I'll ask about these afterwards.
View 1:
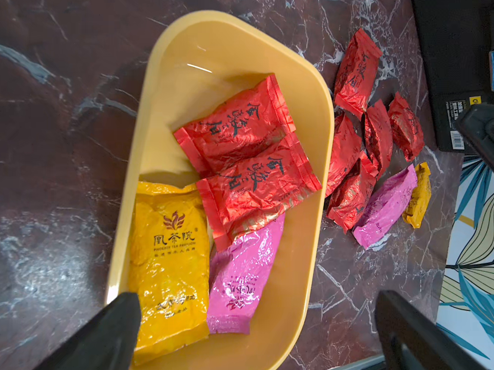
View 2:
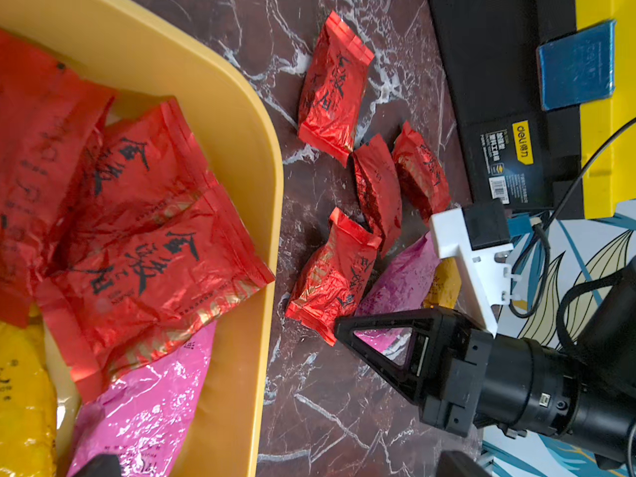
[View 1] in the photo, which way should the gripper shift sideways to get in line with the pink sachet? right
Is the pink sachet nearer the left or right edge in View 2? left
